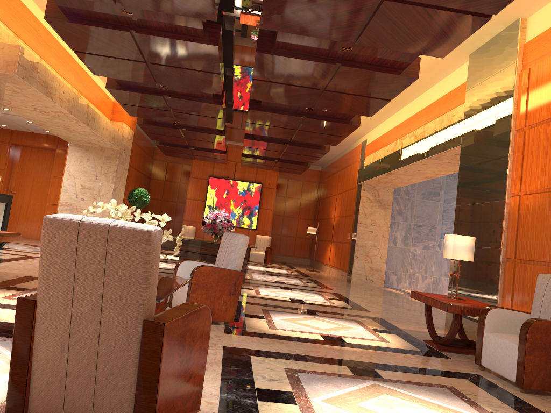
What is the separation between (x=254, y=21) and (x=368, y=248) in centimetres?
773

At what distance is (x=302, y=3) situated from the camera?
469cm

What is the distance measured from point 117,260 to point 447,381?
306 centimetres

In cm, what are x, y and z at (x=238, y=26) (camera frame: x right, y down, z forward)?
(-59, -253, 746)

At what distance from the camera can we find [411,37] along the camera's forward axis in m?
5.12

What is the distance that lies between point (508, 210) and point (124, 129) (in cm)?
1007

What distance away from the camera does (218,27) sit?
20.0ft

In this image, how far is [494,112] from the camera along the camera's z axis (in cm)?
645

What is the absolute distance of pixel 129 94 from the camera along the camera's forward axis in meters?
9.02

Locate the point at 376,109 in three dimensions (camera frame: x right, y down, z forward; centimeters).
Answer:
(169, -129, 793)

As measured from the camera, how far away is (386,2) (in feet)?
14.6

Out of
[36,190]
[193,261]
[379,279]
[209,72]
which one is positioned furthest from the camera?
[36,190]

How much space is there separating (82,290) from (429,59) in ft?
23.4

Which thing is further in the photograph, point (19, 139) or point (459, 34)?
point (19, 139)

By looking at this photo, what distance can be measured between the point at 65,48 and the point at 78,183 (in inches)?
173

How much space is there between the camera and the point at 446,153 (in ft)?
26.4

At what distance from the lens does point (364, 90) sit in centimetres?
704

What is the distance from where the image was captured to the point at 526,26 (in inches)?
242

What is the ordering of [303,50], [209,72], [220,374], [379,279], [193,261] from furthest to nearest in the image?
1. [379,279]
2. [209,72]
3. [303,50]
4. [193,261]
5. [220,374]

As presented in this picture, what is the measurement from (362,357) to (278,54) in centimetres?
379

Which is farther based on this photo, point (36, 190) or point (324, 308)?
point (36, 190)

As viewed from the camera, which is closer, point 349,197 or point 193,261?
point 193,261

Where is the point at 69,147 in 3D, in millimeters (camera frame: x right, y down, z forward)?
(-5442, -1051, 12575)
